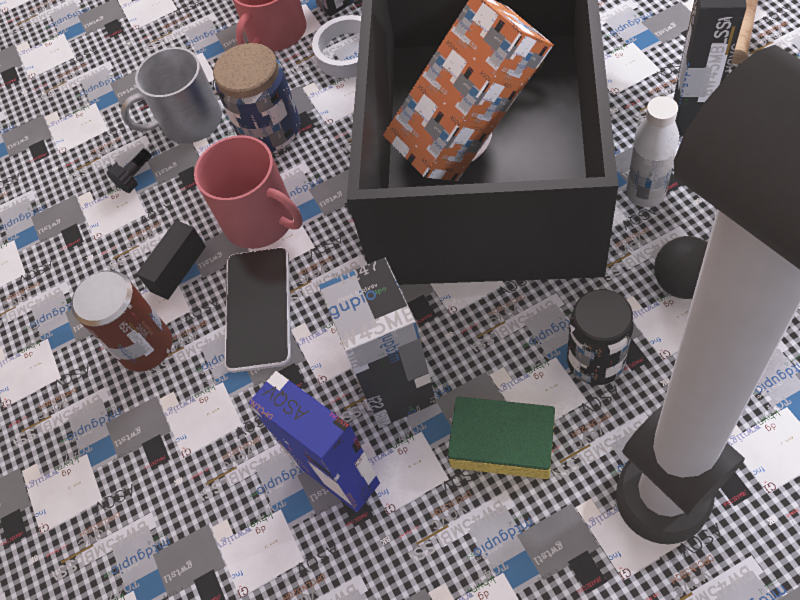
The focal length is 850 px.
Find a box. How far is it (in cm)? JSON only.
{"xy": [380, 341], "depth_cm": 74.3}
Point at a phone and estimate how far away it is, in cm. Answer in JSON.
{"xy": [257, 310], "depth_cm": 97.8}
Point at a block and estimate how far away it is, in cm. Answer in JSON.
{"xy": [171, 259], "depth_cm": 98.8}
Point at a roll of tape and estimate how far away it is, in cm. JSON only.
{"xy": [329, 34], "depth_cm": 117.6}
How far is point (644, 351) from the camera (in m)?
0.90
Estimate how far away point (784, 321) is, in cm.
42.8
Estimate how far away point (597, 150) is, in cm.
87.0
